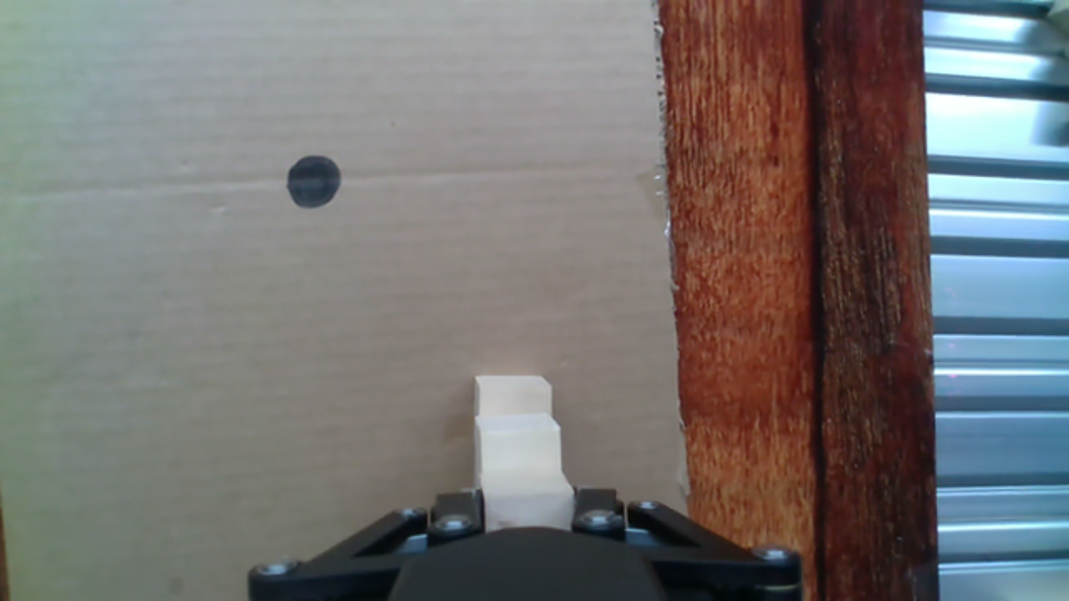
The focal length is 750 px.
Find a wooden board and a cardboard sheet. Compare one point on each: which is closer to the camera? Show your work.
Wooden board: at (795, 74), depth ≈ 35.8 cm
Cardboard sheet: at (251, 343), depth ≈ 31.7 cm
Compare the depths: 31.7 < 35.8
Closer: cardboard sheet
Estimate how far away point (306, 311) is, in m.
0.320
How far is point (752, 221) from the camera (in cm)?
35.8
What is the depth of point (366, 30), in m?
0.321
